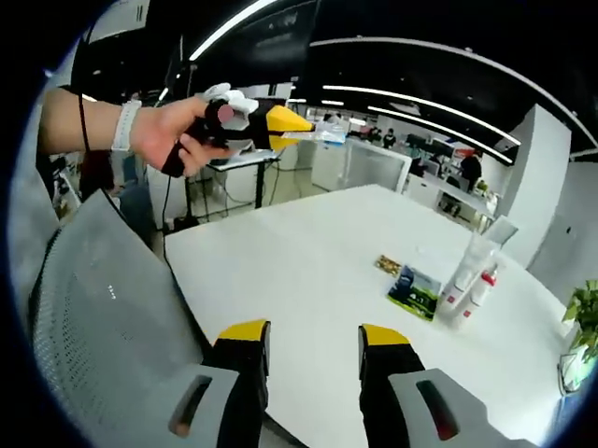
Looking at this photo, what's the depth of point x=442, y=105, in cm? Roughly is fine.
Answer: 325 cm.
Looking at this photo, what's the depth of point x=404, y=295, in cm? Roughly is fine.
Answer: 37 cm.
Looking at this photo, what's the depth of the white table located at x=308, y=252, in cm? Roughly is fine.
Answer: 45 cm.
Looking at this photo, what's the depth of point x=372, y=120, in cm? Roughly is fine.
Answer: 536 cm.
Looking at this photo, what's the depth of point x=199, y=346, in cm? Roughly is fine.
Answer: 22 cm.
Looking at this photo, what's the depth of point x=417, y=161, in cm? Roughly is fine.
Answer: 208 cm.
